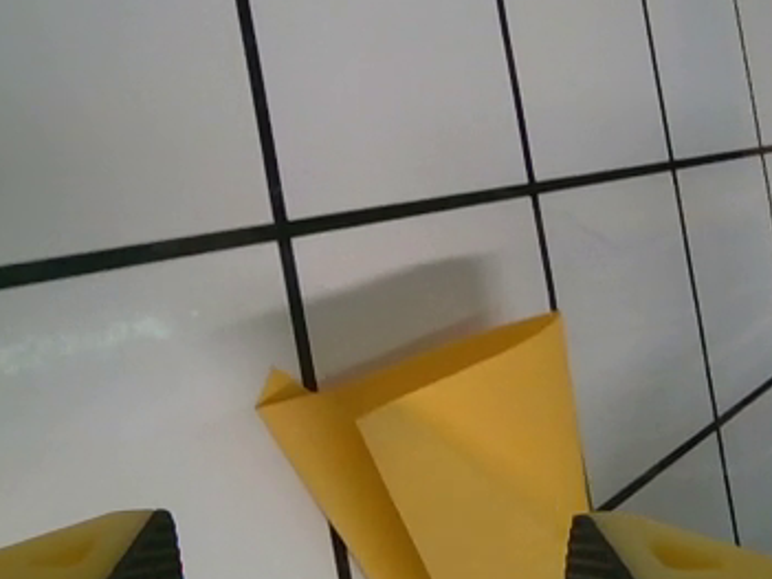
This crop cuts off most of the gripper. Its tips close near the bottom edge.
Right now, the paper at (440, 461) is 88 millimetres from the gripper tips.
